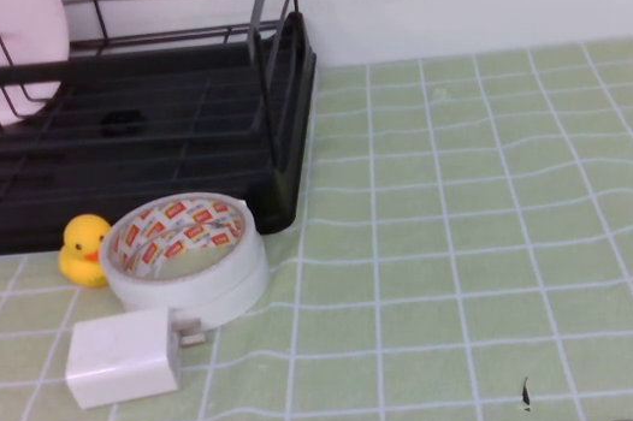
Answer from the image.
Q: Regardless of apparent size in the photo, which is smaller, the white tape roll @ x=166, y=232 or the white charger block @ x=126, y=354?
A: white charger block
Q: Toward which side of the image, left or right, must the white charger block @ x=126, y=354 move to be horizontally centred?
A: right
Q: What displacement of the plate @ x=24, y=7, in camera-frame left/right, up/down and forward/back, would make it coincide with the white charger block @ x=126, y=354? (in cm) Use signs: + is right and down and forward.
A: (+14.3, +25.1, -19.8)
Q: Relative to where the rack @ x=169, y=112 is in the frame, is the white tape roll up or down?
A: down
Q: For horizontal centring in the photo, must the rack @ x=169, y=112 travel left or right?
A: right
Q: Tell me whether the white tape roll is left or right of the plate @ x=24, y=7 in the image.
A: right
